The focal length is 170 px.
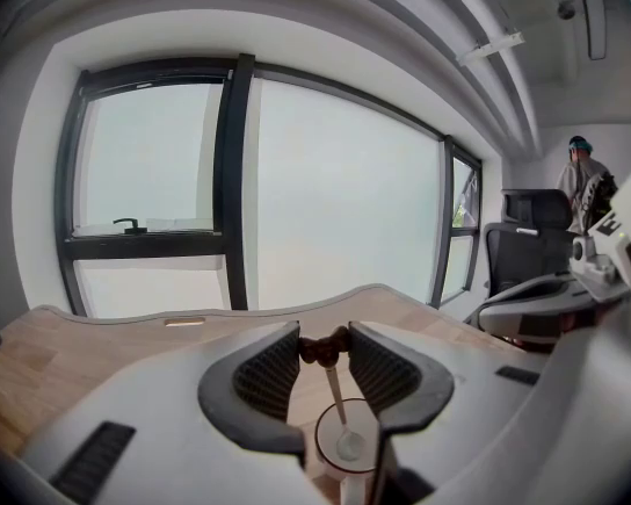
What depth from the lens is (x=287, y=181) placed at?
83.7 centimetres

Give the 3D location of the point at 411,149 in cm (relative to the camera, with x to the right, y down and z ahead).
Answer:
(73.6, -78.6, 110.4)

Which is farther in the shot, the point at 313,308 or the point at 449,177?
the point at 449,177

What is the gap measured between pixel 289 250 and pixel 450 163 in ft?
5.18

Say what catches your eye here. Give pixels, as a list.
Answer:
- spoon (349,445)

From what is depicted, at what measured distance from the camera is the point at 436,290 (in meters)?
1.51

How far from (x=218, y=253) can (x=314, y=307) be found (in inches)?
19.04

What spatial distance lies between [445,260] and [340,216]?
118.7cm

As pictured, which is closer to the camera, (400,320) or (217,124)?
(400,320)

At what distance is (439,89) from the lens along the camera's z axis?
67.7 centimetres

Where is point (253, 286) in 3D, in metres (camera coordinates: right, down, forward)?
(-0.319, 0.176, 0.879)

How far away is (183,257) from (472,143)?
242.3 cm

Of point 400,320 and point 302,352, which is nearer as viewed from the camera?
point 302,352

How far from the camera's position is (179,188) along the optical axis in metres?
0.65

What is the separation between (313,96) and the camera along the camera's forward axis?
77.0cm

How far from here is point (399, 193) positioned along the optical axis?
114.0 centimetres

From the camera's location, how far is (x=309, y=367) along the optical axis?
0.30 meters

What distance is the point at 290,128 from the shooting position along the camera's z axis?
776mm
